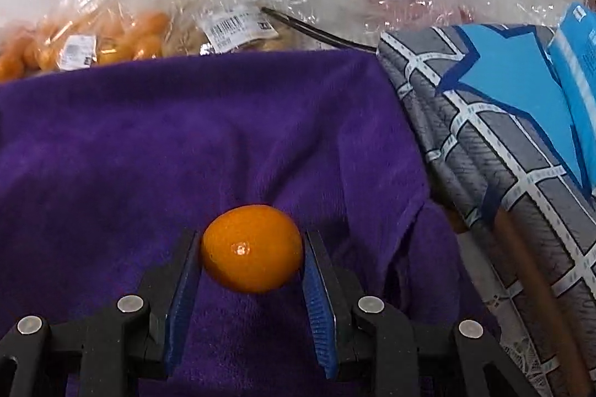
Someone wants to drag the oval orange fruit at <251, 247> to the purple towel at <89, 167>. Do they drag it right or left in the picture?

left

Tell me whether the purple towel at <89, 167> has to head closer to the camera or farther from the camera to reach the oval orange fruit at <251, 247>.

closer

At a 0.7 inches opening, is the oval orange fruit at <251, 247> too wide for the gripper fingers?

yep

